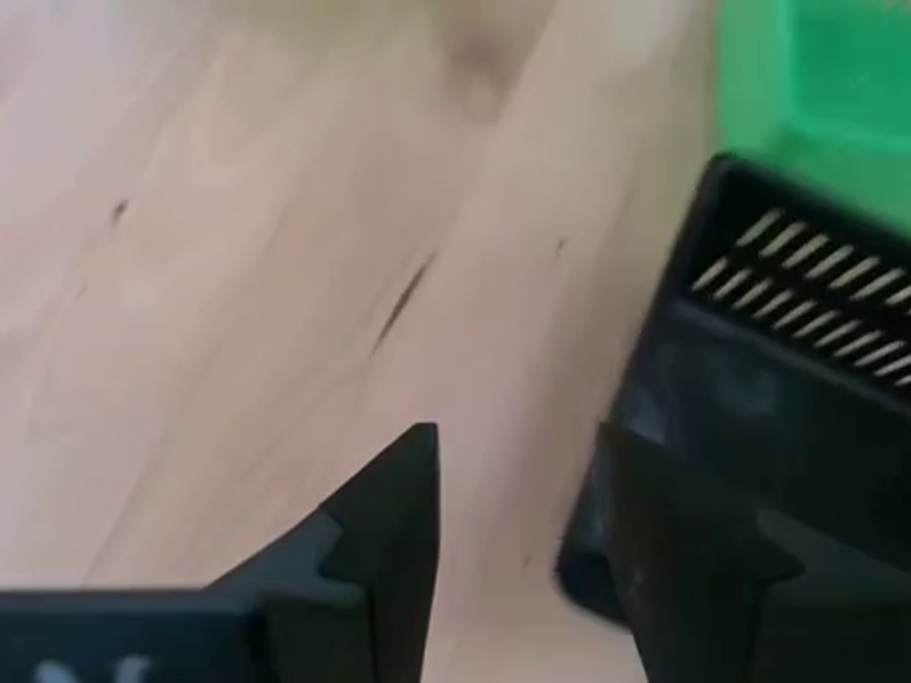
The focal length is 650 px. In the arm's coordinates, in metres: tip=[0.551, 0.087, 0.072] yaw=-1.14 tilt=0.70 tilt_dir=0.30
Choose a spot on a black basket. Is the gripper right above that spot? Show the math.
Black basket: at (860, 384)
Spot straight below the gripper: (459, 510)
Offset right in the image ≈ 0.129 m
Offset up in the image ≈ 0.042 m
Image right, in the arm's axes = (cos(yaw), sin(yaw)) = (cos(-1.14), sin(-1.14)) = (0.418, -0.909)
Image up, in the arm's axes = (-sin(yaw), cos(yaw)) = (0.909, 0.418)
Move = offset right × image right + offset up × image up = 0.129 × (0.418, -0.909) + 0.042 × (0.909, 0.418) = (0.092, -0.100) m
New position = tip + move = (0.551, 0.087) + (0.092, -0.100) = (0.643, -0.013) m
Length of the move = √(0.092² + (-0.100)²) = 0.136 m
Lined up (within 0.02 m)? 0.136 ≥ 0.02, so no
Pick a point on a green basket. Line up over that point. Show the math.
Green basket: at (908, 100)
Spot straight below the gripper: (459, 510)
Offset right in the image ≈ 0.169 m
Offset up in the image ≈ 0.153 m
Image right, in the arm's axes = (cos(yaw), sin(yaw)) = (cos(-1.14), sin(-1.14)) = (0.418, -0.909)
Image up, in the arm's axes = (-sin(yaw), cos(yaw)) = (0.909, 0.418)
Move = offset right × image right + offset up × image up = 0.169 × (0.418, -0.909) + 0.153 × (0.909, 0.418) = (0.210, -0.090) m
New position = tip + move = (0.551, 0.087) + (0.210, -0.090) = (0.761, -0.003) m
Length of the move = √(0.210² + (-0.090)²) = 0.228 m
Lined up before the move (within 0.02 m)? 0.228 ≥ 0.02, so no
